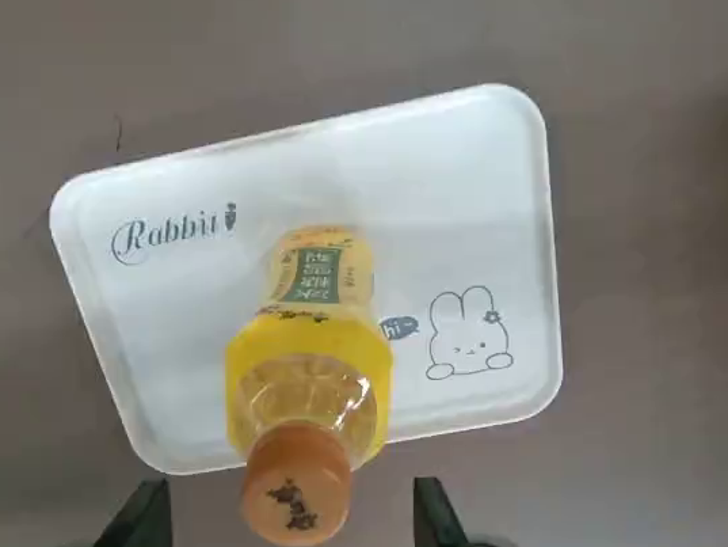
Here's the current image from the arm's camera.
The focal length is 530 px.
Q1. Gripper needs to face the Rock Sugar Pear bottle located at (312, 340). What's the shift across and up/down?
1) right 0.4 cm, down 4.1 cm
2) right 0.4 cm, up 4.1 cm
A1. 2) right 0.4 cm, up 4.1 cm

